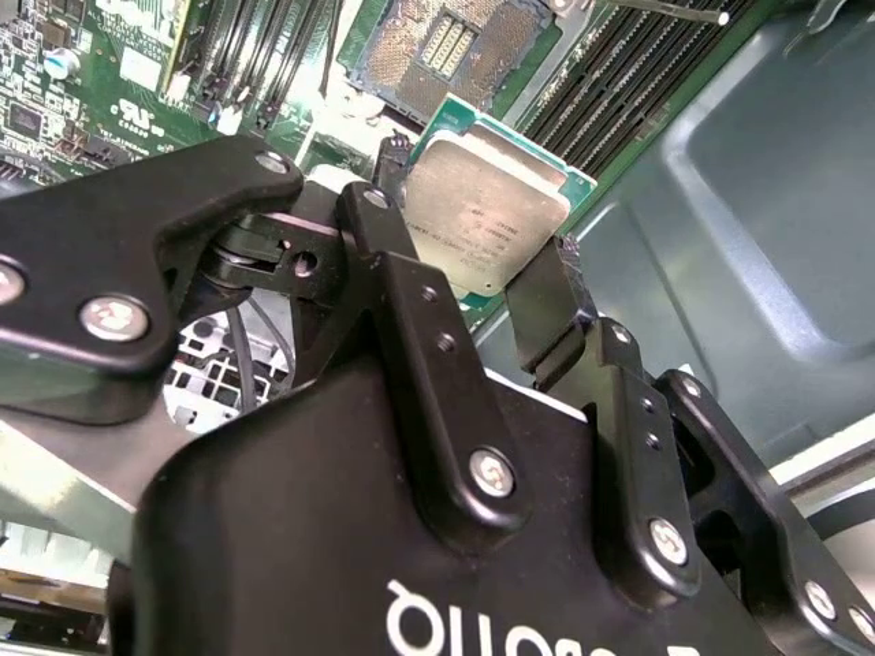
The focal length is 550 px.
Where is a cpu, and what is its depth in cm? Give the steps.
Location: (486, 217)
Endpoints: (409, 160), (542, 245)
Span in the image = sqrt((542 - 409)^2 + (245 - 160)^2) = 158 px
True span ≈ 4.5 cm
Depth = focal length * true span / span in the image = 550 * 4.5 / 158 = 15.7 cm
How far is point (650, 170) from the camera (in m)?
0.217
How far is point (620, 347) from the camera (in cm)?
12.3
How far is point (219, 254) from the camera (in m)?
0.102
